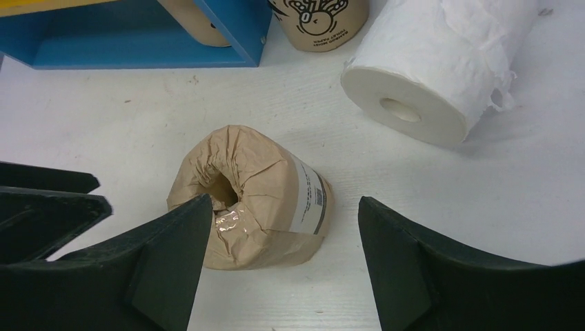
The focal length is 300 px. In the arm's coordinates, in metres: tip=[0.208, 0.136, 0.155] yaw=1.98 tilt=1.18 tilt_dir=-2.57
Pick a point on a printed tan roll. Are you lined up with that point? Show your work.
Printed tan roll: pixel (271, 194)
Spot straight below the gripper: (345, 224)
Offset right in the picture ≈ -0.026 m
Offset up in the picture ≈ 0.012 m
Picture right, in the arm's axes = (cos(yaw), sin(yaw)) = (cos(1.98), sin(1.98)) = (-0.398, 0.917)
Picture up, in the arm's axes = (-sin(yaw), cos(yaw)) = (-0.917, -0.398)
Move = offset right × picture right + offset up × picture up = -0.026 × (-0.398, 0.917) + 0.012 × (-0.917, -0.398) = (-0.001, -0.029) m
Goal = tip + move = (0.208, 0.136) + (-0.001, -0.029) = (0.207, 0.107) m
Length of the move = √((-0.001)² + (-0.029)²) = 0.029 m
Lined up (within 0.02 m)? 0.029 ≥ 0.02, so no
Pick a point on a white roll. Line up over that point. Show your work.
White roll: pixel (427, 72)
Spot straight below the gripper: (345, 224)
Offset right in the picture ≈ 0.078 m
Offset up in the picture ≈ 0.087 m
Picture right, in the arm's axes = (cos(yaw), sin(yaw)) = (cos(1.98), sin(1.98)) = (-0.398, 0.917)
Picture up, in the arm's axes = (-sin(yaw), cos(yaw)) = (-0.917, -0.398)
Move = offset right × picture right + offset up × picture up = 0.078 × (-0.398, 0.917) + 0.087 × (-0.917, -0.398) = (-0.111, 0.037) m
Goal = tip + move = (0.208, 0.136) + (-0.111, 0.037) = (0.097, 0.173) m
Length of the move = √((-0.111)² + 0.037²) = 0.117 m
Lined up before the move (within 0.02 m)? 0.117 ≥ 0.02, so no
